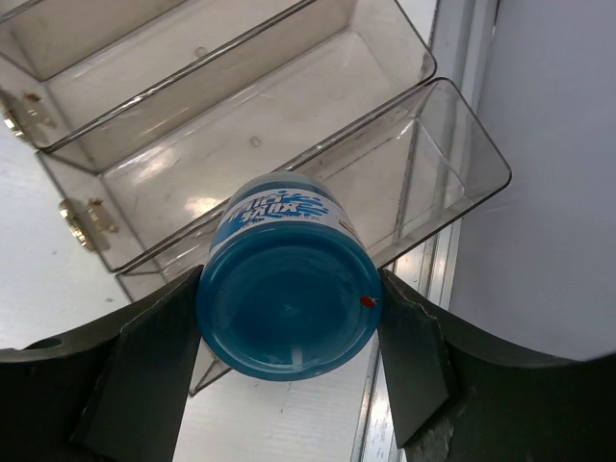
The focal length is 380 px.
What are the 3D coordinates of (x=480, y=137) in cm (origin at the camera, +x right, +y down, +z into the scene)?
(10.6, -6.1, 23.0)

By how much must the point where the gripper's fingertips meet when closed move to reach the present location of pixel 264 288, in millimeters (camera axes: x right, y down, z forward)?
(-8, 0, -28)

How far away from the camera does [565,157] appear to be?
0.213m

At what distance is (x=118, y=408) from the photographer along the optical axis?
0.076m

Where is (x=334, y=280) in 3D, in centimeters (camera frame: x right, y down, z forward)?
(0.8, 1.4, 12.2)

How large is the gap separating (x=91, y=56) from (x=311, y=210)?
24.7 centimetres

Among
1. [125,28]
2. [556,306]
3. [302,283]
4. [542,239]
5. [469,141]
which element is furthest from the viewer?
[125,28]

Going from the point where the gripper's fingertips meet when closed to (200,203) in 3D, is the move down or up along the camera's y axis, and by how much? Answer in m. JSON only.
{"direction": "up", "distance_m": 0.040}

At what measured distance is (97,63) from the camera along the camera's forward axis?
0.894ft

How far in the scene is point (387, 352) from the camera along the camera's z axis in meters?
0.122

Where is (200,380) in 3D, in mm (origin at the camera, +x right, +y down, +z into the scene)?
(-63, 85, 221)

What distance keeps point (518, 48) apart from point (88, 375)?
343mm

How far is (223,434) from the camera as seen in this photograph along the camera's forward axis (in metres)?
0.264

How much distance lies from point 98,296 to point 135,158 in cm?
10.2

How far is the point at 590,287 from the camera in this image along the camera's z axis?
0.179 m

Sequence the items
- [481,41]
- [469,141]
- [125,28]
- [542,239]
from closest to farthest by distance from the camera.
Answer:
[542,239] < [469,141] < [125,28] < [481,41]

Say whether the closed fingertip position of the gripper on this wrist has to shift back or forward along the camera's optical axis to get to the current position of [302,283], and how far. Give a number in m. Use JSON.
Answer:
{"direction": "back", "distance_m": 0.028}

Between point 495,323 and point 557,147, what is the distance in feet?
0.376

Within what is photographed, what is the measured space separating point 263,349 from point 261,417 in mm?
166

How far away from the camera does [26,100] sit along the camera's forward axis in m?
0.230

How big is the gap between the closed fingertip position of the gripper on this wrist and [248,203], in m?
0.034

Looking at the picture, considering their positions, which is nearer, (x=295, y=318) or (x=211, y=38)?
(x=295, y=318)

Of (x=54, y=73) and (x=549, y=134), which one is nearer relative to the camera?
(x=549, y=134)

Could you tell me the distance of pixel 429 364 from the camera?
8.1cm

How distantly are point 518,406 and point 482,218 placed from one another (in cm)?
25.7

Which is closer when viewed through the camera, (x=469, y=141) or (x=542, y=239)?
(x=542, y=239)

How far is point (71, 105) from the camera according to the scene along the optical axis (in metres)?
0.270
